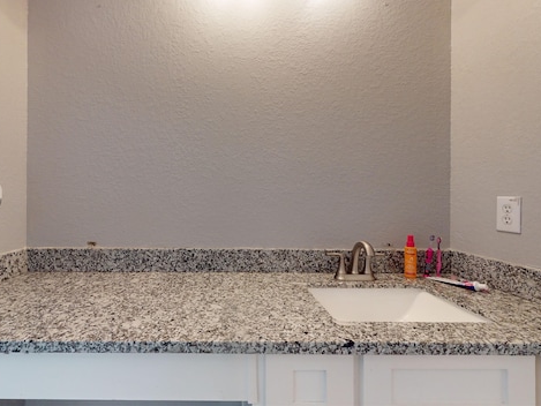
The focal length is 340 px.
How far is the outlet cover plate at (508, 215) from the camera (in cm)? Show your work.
Opposite edges: (509, 196), (509, 233)
Physical size ≈ 11.1 cm
Apparent size = 233 - 196 = 37 px
Depth = focal length * physical size / apparent size = 340 * 11.1 / 37 = 102.0 cm
